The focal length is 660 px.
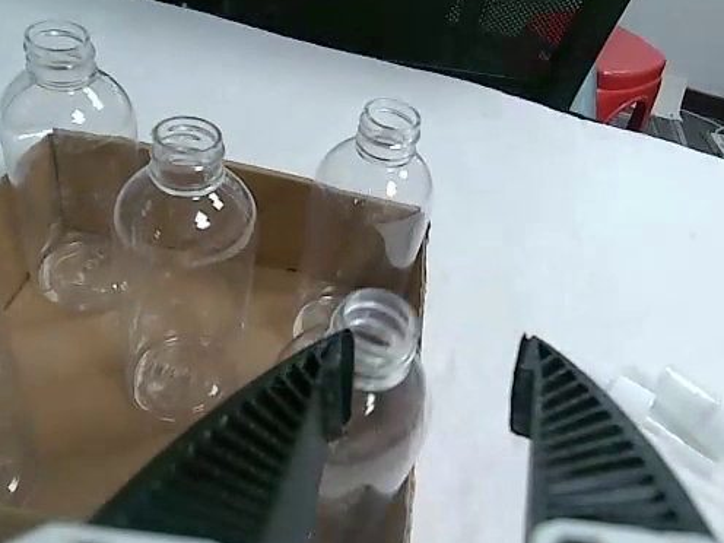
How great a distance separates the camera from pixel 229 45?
1.588ft

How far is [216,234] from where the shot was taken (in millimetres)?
218

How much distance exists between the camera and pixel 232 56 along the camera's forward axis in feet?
1.558

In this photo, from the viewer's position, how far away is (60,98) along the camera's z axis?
23.4cm

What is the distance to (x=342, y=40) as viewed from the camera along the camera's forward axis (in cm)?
68.4

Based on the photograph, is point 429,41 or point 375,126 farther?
point 429,41

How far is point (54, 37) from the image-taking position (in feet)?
0.747

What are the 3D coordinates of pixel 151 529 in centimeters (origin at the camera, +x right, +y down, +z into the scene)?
(-2.6, 3.1, 8.3)

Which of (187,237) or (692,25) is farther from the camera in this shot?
(692,25)

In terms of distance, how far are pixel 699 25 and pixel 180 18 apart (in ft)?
6.116

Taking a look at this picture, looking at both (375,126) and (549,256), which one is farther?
(549,256)

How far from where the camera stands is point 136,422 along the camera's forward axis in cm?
26.6

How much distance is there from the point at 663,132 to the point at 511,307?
5.947ft

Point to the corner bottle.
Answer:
[383, 336]

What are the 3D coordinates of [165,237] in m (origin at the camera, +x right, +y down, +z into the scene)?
(-0.062, -0.011, 0.212)

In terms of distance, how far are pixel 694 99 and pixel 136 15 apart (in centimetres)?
199.9

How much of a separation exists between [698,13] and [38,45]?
207.9 centimetres

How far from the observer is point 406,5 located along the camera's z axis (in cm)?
64.3
